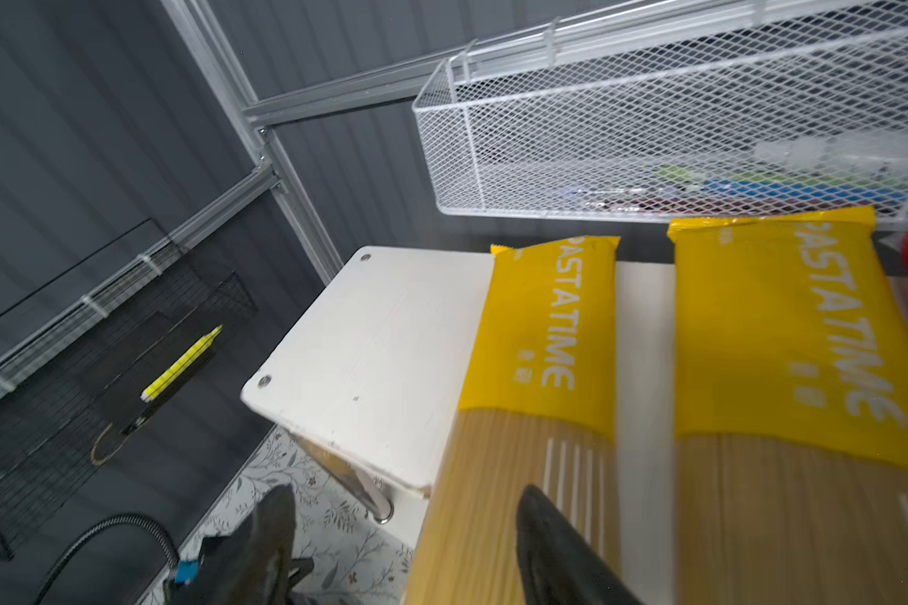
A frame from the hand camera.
Give the distance from the end effector fingertips to the end yellow bag @ 803,380.
[1] 0.17 metres [2] 0.12 metres [3] 0.08 metres [4] 0.05 metres
Answer: [1] 0.17 metres
